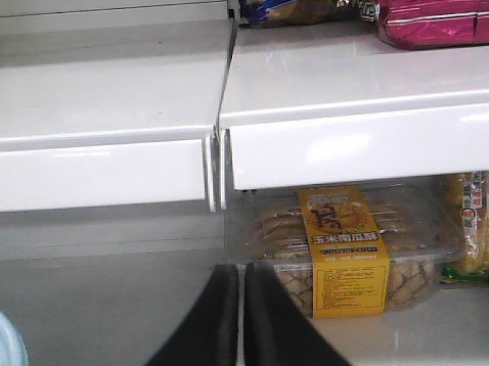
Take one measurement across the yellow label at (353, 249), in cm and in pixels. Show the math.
True size ≈ 7.3 cm
Opposite edges: (311, 255), (385, 246)
Size in the image = √((385 - 311)² + (255 - 246)²) = 75 px
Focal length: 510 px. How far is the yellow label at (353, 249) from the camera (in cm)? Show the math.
Depth = focal length × true size / size in the image = 510 × 7.3 / 75 = 49.6 cm
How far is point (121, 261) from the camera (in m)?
0.669
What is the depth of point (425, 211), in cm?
55.5
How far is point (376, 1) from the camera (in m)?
0.319
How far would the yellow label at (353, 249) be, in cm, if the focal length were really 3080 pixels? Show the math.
Depth = focal length × true size / size in the image = 3080 × 7.3 / 75 = 299.8 cm
